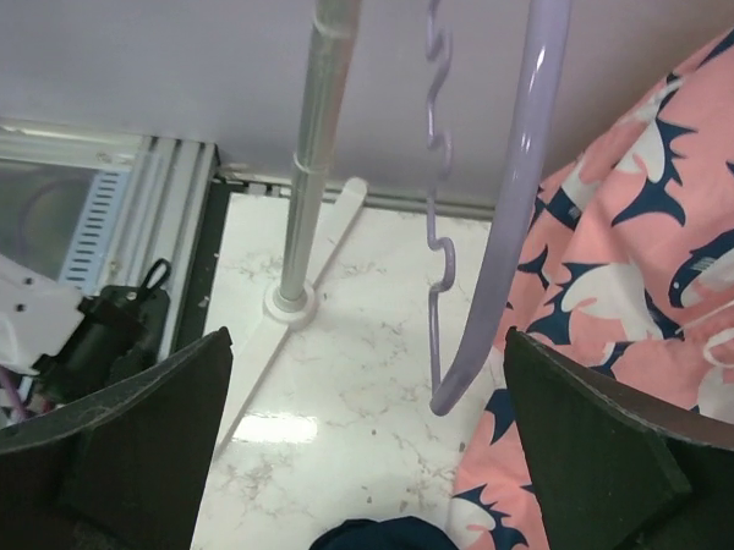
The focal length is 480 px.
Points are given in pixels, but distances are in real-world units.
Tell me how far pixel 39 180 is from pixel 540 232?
580 millimetres

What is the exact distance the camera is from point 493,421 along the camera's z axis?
1.476 feet

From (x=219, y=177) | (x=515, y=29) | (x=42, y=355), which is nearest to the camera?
(x=42, y=355)

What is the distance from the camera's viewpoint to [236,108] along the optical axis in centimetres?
56.6

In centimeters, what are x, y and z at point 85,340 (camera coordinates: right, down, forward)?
(-20.4, 4.7, 34.5)

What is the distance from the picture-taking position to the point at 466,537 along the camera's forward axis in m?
0.44

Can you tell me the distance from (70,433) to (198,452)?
0.05 metres

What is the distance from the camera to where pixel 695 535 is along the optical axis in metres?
0.06

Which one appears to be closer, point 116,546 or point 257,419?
point 116,546

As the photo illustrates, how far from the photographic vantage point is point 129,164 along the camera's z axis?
1.932 ft

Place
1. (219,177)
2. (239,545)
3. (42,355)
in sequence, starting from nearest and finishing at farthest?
(42,355) < (239,545) < (219,177)

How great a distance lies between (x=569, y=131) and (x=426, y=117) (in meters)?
0.18

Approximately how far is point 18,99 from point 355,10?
53.9 cm

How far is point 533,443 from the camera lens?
122 millimetres

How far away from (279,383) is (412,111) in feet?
1.13

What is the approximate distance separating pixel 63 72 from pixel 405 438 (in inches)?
21.37

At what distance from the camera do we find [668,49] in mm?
471

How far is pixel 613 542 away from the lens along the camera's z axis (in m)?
0.08

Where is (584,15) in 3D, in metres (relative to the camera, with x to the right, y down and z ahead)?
(0.204, -0.244, 0.443)

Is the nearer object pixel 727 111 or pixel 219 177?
pixel 727 111

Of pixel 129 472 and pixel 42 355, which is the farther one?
pixel 42 355

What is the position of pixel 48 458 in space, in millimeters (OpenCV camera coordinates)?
(-44, 25, 66)

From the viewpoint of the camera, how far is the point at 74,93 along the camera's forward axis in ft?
1.81
